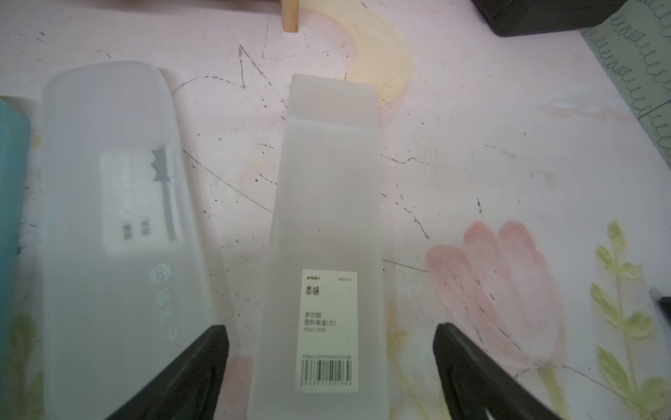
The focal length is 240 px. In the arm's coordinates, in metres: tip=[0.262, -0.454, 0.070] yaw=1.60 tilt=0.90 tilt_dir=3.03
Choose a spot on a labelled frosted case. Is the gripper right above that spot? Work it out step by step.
Labelled frosted case: pixel (320, 363)
Where the gripper would land: (318, 331)
Gap right in the picture: about 0.002 m
Gap up in the picture: about -0.016 m
Picture right, in the arm's axes = (cos(yaw), sin(yaw)) = (cos(1.60), sin(1.60)) = (-0.029, 1.000)
Picture up, in the arm's axes = (-sin(yaw), cos(yaw)) = (-1.000, -0.029)
Move = gap right * picture right + gap up * picture up = 0.002 * (-0.029, 1.000) + (-0.016) * (-1.000, -0.029) = (0.016, 0.002) m
New position = tip + move = (0.262, -0.454) + (0.016, 0.002) = (0.278, -0.452) m
Length of the move = sqrt(0.016^2 + 0.002^2) = 0.016 m
Lined up (within 0.02 m)? 0.016 < 0.02, so yes
